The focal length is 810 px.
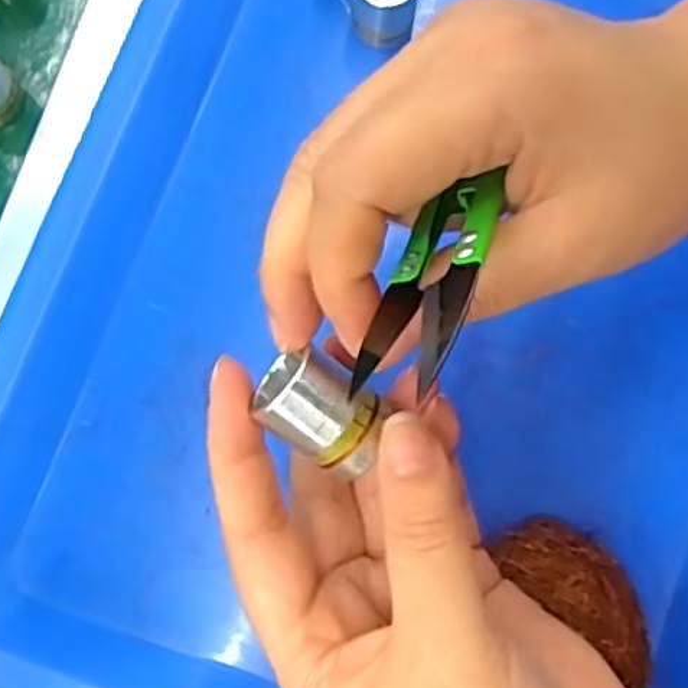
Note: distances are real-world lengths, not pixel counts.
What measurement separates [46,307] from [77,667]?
0.114 m

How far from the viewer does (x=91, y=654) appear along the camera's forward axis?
25.4cm

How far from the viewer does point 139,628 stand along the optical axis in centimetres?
26.7

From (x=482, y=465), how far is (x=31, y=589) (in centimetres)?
15.0

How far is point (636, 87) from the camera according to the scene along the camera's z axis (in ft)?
0.521

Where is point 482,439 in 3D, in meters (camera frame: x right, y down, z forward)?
(0.047, 0.032, 0.275)

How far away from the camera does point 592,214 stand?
170 millimetres

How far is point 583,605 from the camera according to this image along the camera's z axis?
251mm

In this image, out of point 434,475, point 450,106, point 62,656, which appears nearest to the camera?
point 450,106

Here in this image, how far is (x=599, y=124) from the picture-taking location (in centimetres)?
16.0

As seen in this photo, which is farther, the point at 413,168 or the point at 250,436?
the point at 250,436

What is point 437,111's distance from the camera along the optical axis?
0.155 meters

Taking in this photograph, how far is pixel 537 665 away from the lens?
0.180 meters

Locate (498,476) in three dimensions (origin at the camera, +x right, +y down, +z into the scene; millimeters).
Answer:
(52, 44, 273)

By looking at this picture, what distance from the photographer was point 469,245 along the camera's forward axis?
6.43 inches

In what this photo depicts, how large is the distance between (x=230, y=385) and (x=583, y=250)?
0.089m

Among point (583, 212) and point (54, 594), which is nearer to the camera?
point (583, 212)

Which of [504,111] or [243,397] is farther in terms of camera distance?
[243,397]

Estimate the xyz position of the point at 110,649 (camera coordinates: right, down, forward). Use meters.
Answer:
(-0.073, 0.096, 0.258)

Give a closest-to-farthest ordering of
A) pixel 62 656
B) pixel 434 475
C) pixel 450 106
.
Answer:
pixel 450 106 < pixel 434 475 < pixel 62 656

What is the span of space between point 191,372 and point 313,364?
0.103 m

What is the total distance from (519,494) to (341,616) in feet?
0.314
